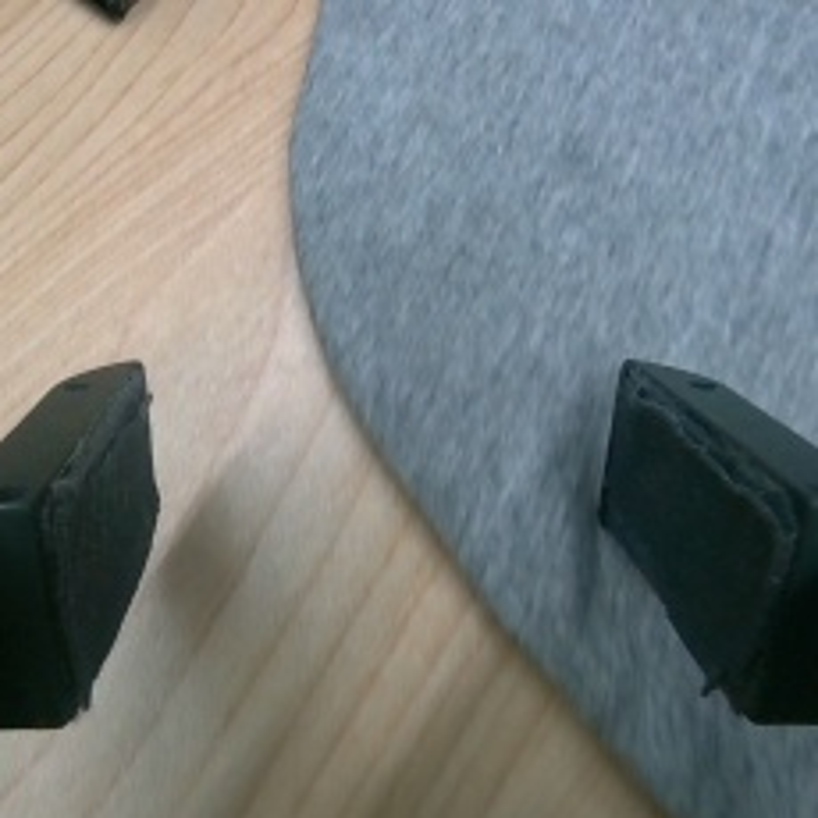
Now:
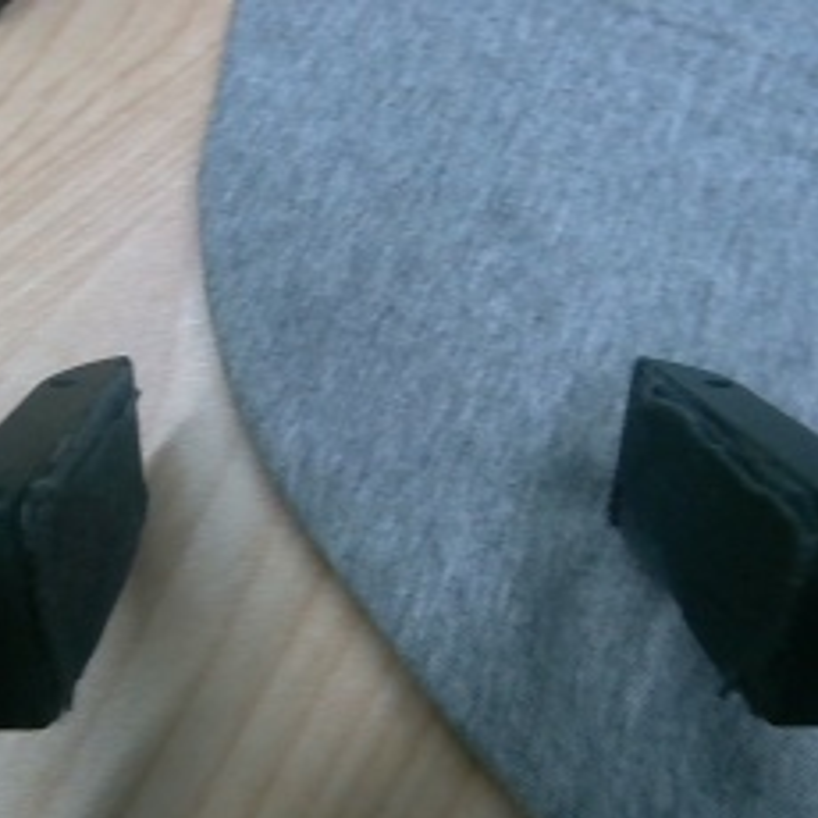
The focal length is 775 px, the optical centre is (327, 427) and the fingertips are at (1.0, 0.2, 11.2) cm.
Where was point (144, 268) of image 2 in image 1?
[255, 227]
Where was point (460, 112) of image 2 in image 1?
[533, 72]
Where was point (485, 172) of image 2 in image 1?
[558, 121]
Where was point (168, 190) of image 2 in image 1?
[276, 159]
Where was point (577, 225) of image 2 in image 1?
[647, 172]
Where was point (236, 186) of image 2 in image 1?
[322, 151]
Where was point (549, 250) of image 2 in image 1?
[621, 190]
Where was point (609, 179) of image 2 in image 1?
[677, 133]
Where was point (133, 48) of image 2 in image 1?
[244, 37]
